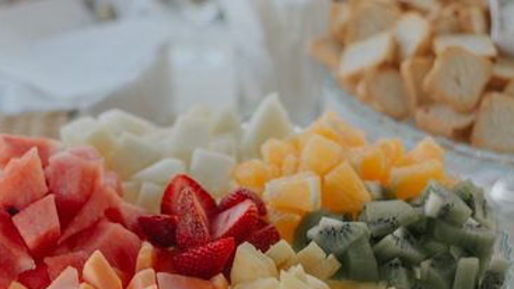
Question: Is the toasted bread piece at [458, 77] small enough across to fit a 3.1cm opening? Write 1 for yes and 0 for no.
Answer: 0

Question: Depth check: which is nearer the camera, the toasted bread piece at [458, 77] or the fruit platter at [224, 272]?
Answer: The fruit platter.

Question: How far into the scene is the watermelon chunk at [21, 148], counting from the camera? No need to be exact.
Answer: 99cm.

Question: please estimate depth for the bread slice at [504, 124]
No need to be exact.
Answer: 109cm.

